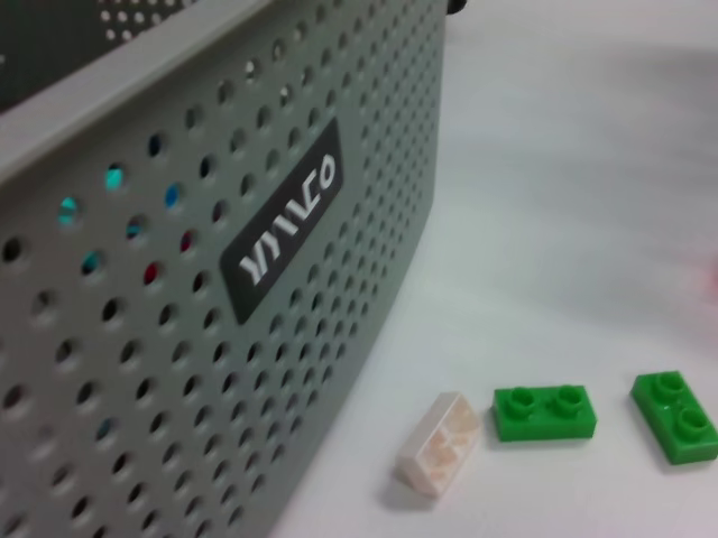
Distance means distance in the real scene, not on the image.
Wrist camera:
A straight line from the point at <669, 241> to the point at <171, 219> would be 255 millimetres long.
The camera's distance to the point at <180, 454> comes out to 143 millimetres.
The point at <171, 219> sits 122 millimetres from the camera.
